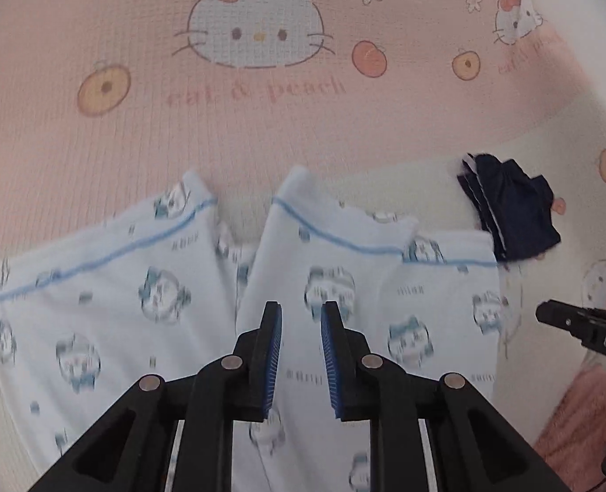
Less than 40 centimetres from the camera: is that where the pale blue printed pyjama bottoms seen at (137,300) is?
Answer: yep
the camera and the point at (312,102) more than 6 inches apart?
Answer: yep
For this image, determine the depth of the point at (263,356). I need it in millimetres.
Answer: 80 millimetres
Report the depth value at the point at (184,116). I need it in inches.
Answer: 9.4 inches
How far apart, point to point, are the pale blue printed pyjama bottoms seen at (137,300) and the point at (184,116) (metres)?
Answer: 0.189 metres
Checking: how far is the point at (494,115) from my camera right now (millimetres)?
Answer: 354 millimetres
